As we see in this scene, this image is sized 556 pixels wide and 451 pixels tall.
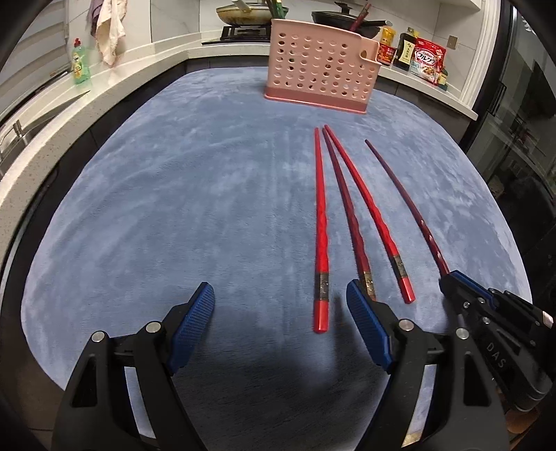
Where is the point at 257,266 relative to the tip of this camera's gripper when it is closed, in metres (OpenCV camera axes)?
(-0.014, -0.008, 0.009)

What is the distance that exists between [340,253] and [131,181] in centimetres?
20.3

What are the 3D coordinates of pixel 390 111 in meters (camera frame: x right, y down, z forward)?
(0.243, -0.249, 0.371)

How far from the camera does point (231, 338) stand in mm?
111

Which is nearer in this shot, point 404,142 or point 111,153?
point 111,153

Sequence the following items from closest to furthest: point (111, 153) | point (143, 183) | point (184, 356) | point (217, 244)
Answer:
point (184, 356), point (217, 244), point (143, 183), point (111, 153)

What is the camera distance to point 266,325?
0.12 metres

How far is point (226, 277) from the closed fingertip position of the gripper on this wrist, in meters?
0.03

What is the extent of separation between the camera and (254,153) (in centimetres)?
21.1

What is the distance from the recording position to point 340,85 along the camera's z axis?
283 millimetres

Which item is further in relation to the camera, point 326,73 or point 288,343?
point 326,73

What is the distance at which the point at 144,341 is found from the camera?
0.06 meters

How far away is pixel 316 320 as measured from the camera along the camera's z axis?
0.12m

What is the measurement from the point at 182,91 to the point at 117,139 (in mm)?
174

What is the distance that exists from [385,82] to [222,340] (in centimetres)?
90.3

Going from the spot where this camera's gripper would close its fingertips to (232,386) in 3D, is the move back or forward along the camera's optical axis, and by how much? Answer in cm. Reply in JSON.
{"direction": "back", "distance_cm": 3.7}

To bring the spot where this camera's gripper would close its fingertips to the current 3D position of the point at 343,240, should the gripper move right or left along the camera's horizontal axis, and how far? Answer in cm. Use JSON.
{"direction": "right", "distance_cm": 5.0}

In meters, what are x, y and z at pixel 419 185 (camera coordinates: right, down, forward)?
(0.173, -0.049, 0.218)

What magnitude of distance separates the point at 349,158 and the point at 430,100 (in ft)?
2.73

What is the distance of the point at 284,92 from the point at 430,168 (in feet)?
0.85

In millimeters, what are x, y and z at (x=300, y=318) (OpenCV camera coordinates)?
(14, 57, 122)

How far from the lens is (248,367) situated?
0.332 feet

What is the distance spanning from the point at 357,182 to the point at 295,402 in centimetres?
19.3

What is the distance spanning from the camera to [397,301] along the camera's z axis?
0.433 feet

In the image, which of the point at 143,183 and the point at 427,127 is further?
the point at 427,127

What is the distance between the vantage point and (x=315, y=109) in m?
0.30

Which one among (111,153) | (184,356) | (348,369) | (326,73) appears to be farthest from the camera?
(326,73)
